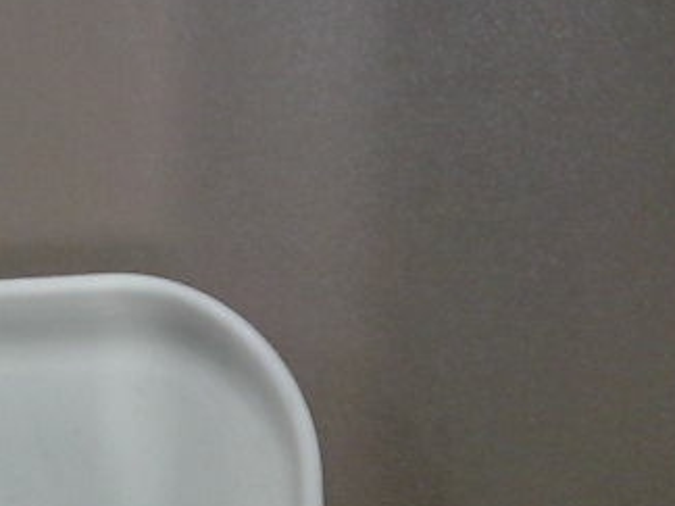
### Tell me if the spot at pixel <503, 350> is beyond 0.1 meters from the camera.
Yes.

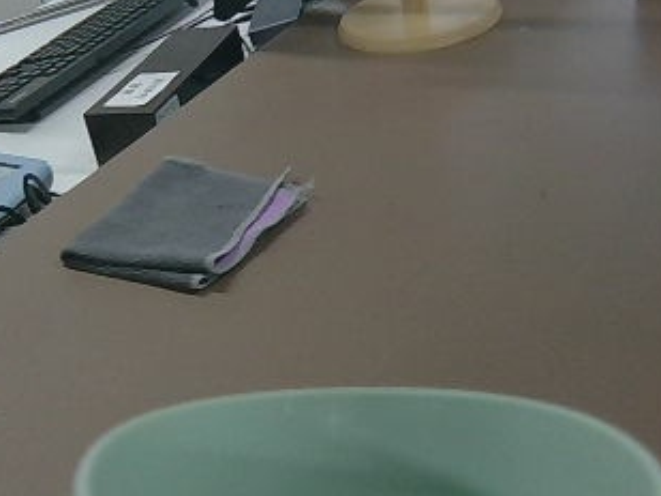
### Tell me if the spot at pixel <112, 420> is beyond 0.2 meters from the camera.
Yes.

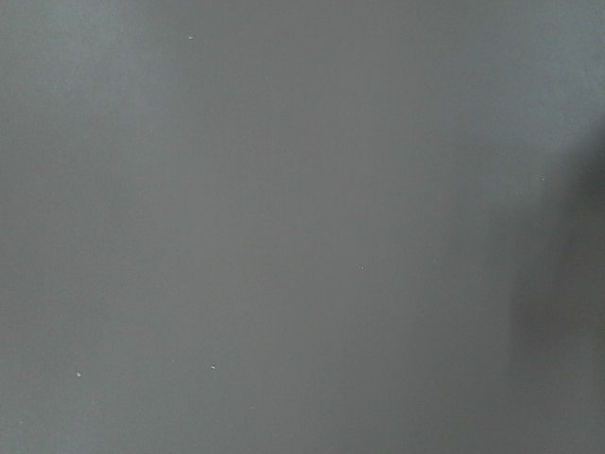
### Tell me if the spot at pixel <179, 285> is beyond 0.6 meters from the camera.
No.

